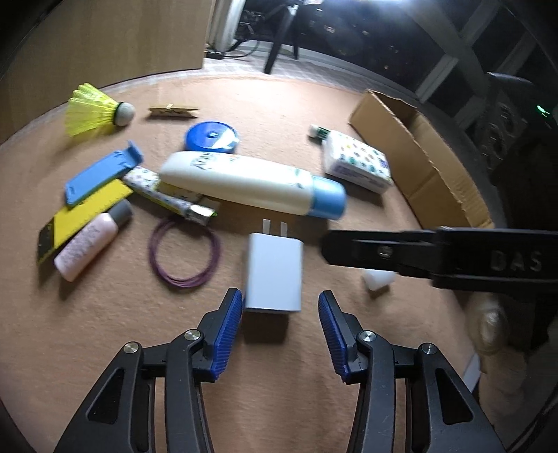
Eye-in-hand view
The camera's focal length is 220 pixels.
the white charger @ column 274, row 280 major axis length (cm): 5
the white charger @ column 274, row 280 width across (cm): 3
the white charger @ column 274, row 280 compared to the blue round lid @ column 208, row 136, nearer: white charger
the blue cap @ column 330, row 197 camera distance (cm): 16
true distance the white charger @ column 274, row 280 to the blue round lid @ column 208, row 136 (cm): 14
